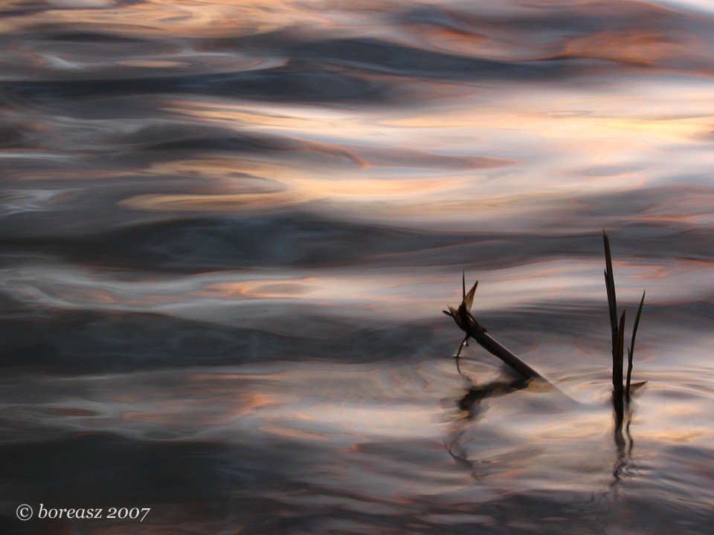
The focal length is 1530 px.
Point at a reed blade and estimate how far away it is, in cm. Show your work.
Pixel: (610, 291)
Edges: (604, 230), (614, 355)
Size in the image = √((614 − 604)² + (355 − 230)²) = 125 px
Physical size ≈ 15.4 cm
Distance = focal length × physical size ÷ size in the image = 1530 × 15.4 ÷ 125 = 188.5 cm
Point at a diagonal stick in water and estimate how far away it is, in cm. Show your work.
Pixel: (484, 336)
Edges: (459, 305), (544, 380)
Size in the image = √((544 − 459)² + (380 − 305)²) = 113 px
Physical size ≈ 14.5 cm
Distance = focal length × physical size ÷ size in the image = 1530 × 14.5 ÷ 113 = 196.3 cm
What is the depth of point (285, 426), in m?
1.897
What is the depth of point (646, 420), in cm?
187.3
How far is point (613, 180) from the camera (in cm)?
294.3
